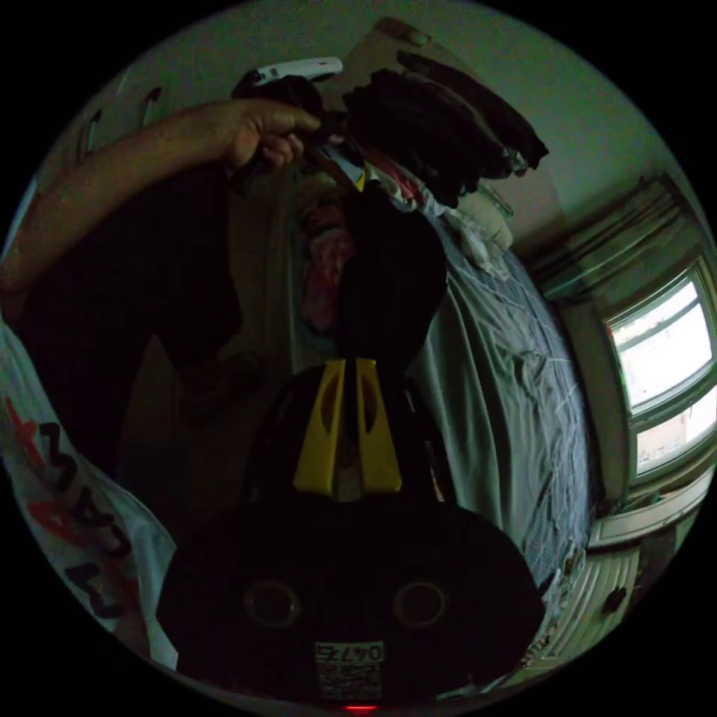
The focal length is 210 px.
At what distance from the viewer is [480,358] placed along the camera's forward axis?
326 mm

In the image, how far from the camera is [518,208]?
1117 mm

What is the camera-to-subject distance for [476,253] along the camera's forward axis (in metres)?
0.527

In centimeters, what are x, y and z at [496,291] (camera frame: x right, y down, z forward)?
(43.3, -22.9, 56.5)

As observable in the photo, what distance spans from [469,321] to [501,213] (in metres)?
0.879

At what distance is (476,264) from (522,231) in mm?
1686

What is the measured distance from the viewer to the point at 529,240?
4.806 ft

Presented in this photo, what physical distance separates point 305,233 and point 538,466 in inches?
30.03

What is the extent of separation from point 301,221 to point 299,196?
7.5 centimetres

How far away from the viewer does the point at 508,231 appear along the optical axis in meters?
0.805

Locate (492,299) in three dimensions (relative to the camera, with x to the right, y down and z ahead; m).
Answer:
(0.376, -0.181, 0.514)

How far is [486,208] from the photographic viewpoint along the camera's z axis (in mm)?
639

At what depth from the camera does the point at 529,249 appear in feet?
5.153

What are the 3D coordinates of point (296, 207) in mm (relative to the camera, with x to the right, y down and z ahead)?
(-110, -264, 287)

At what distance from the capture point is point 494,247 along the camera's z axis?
654 mm

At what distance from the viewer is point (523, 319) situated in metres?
0.693
